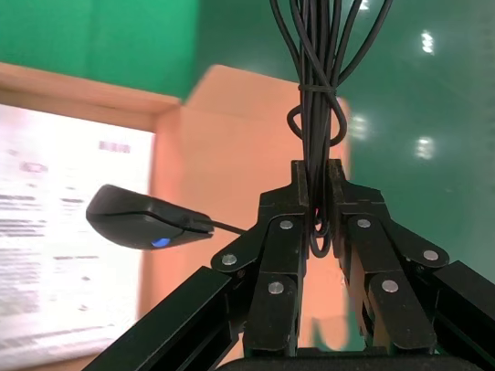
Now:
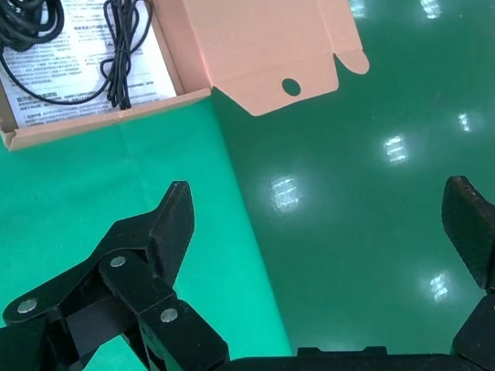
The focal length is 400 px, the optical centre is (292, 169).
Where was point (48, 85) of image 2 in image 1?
out of view
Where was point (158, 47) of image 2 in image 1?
[138, 261]
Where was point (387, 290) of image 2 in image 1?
out of view
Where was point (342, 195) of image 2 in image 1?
out of view
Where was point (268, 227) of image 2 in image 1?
out of view
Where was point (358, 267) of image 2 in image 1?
out of view
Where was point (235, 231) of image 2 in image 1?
out of view
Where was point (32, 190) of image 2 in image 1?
out of view
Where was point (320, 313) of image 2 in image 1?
out of view
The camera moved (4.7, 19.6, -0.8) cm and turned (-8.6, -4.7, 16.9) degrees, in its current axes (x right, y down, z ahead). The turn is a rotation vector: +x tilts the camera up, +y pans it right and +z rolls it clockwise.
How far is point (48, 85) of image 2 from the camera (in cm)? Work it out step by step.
Match in image 1: out of view, so can't triangulate
Depth by eye ~ 35.5 cm
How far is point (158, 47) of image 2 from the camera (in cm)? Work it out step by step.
Match in image 1: (138, 261)
Lens distortion: small
Corrected for the turn = (138, 261) rotated by (8.6, 4.7, -16.9) degrees = (201, 232)
Disparity in y = 232 - 47 = 185 px
Pixels from centre = 232 - 169 = 63 px
Depth = (focal length * move down - pixels from centre * move ahead) / disparity = (400 * 19.6 - 63 * (-0.8)) / 185 = (7840 - (-50.4)) / 185 = 7890.4 / 185 = 42.7 cm
